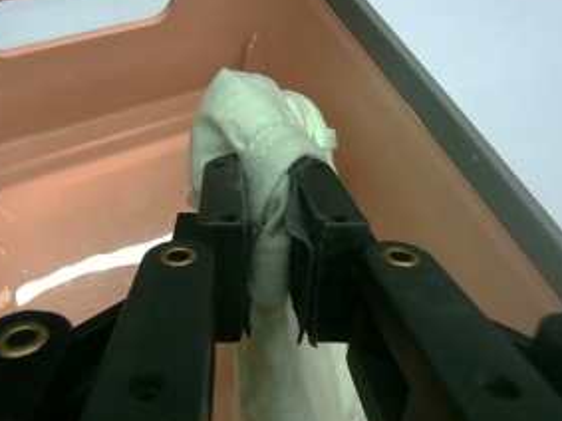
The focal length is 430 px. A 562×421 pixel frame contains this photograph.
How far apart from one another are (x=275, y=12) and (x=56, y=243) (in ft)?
0.483

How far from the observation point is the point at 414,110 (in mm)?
155

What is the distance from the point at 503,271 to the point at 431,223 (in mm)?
29

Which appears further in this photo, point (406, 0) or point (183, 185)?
point (406, 0)

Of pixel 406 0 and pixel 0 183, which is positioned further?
pixel 406 0

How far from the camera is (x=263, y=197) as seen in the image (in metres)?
0.100

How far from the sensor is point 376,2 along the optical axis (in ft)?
1.021

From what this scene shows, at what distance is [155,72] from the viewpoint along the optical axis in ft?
0.700

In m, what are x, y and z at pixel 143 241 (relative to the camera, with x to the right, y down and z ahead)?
(-0.065, 0.015, 0.197)

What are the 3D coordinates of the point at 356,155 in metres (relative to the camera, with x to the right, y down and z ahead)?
(0.032, -0.023, 0.189)

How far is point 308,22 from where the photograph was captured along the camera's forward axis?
188 millimetres

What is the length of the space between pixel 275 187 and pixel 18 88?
15.2cm

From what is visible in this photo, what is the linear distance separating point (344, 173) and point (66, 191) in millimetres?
134

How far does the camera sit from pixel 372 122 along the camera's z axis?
0.570ft

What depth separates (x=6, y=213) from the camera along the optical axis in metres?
0.189

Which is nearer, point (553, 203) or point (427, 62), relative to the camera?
point (553, 203)

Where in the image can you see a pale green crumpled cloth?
[263,136]

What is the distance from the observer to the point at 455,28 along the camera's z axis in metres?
0.311
